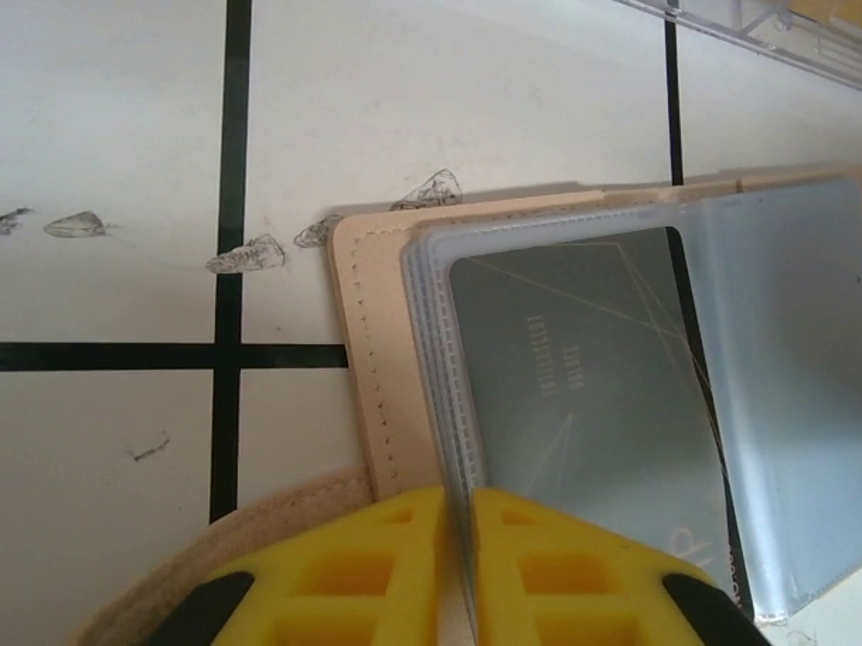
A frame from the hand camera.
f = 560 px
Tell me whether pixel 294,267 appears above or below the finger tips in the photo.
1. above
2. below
1.
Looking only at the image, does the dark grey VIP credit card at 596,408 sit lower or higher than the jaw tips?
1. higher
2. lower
1.
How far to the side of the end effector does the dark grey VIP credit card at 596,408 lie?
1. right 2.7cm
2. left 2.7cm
1.
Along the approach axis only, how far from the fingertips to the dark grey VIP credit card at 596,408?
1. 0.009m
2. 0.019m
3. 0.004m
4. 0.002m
2.
